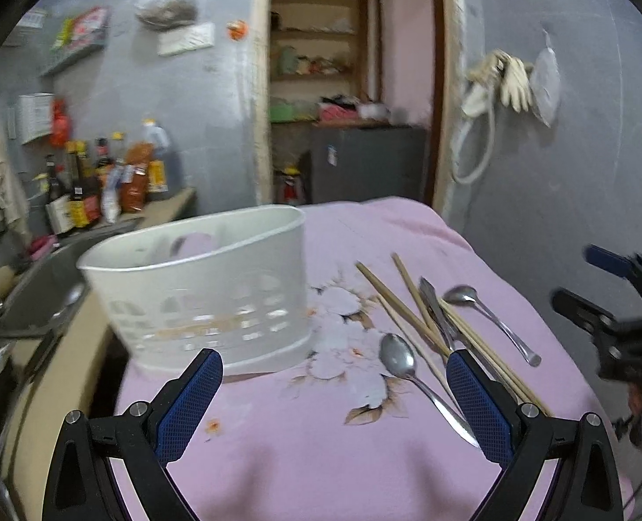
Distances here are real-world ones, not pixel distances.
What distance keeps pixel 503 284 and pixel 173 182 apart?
0.83m

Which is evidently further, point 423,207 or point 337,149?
point 337,149

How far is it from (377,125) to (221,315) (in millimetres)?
1281

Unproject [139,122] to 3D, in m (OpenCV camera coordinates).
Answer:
(-0.569, -0.438, 0.619)

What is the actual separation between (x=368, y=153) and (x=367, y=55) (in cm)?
113.3

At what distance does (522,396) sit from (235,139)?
88.0cm

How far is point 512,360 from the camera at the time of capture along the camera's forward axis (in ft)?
0.68

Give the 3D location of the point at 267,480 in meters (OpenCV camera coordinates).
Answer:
(-0.039, 0.150, 0.138)

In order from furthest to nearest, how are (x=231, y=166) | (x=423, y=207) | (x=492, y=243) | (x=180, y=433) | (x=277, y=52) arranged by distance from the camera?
(x=277, y=52) > (x=492, y=243) > (x=231, y=166) > (x=423, y=207) > (x=180, y=433)

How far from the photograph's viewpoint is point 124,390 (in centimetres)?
19.0

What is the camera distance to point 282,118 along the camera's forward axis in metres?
1.75

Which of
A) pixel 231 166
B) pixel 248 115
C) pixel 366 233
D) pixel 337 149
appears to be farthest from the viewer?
pixel 337 149

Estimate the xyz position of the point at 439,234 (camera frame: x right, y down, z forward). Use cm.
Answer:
(19.9, -4.5, 42.4)

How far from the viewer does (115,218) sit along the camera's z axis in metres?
0.58

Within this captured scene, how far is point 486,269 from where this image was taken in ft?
1.14

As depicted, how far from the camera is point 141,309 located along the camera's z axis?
0.16m

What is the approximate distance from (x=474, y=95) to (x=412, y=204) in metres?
0.61

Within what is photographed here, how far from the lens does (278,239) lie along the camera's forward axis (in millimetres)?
174

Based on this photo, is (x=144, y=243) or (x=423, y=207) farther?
(x=423, y=207)

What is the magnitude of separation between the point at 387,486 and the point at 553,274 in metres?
0.85

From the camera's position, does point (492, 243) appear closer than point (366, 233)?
No

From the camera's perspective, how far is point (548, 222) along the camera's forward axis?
0.62 meters

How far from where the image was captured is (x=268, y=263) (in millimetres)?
179
